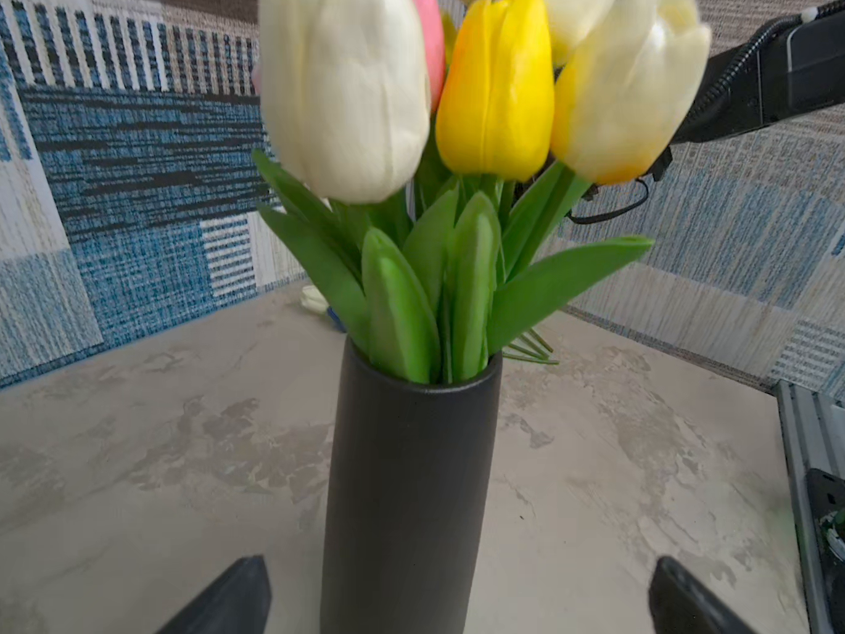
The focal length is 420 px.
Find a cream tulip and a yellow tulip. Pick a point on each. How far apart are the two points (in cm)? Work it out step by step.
Cream tulip: at (344, 73), depth ~ 7.7 cm
Yellow tulip: at (496, 99), depth ~ 10.4 cm
Offset across the image ~ 3.2 cm
Depth offset = 10.4 - 7.7 = 2.7 cm
Distance = sqrt(offset across the image**2 + depth offset**2) = sqrt(3.2**2 + 2.7**2) = 4.2 cm
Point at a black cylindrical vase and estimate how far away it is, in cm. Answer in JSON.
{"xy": [414, 433], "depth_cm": 15.7}
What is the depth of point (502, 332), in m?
0.160
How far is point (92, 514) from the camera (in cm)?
32.2
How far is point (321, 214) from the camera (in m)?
0.155
